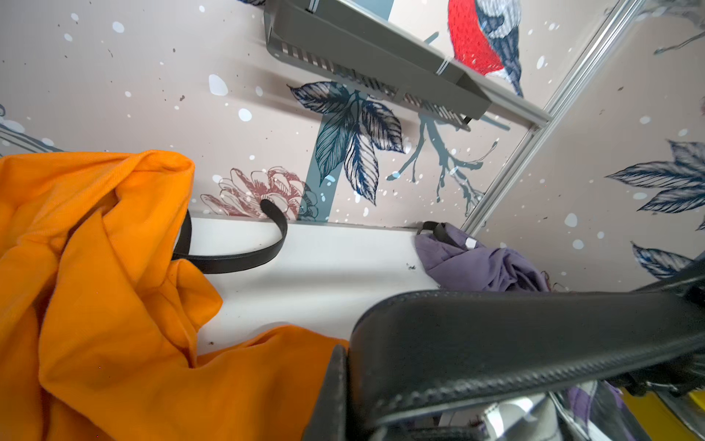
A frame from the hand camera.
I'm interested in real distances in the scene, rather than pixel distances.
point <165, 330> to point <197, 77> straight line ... 37.5 cm
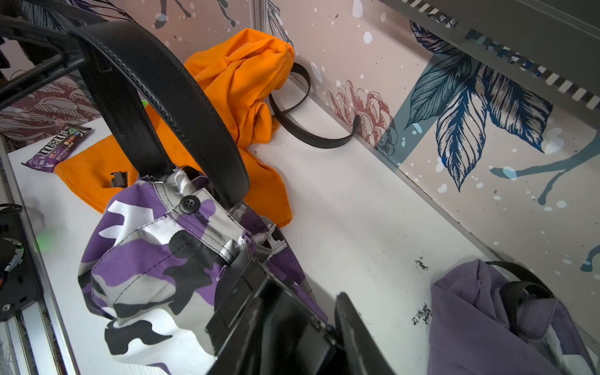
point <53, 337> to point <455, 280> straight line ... 72.0 cm
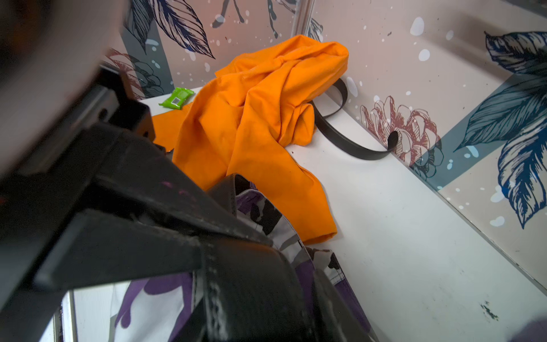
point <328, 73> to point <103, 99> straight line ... 42.3 cm
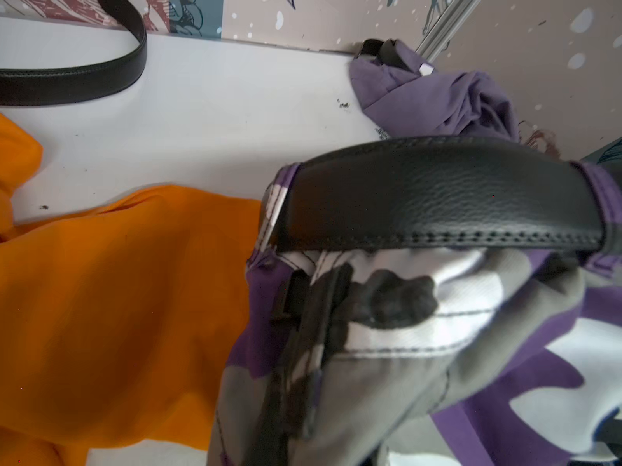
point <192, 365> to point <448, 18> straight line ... 88.9 cm
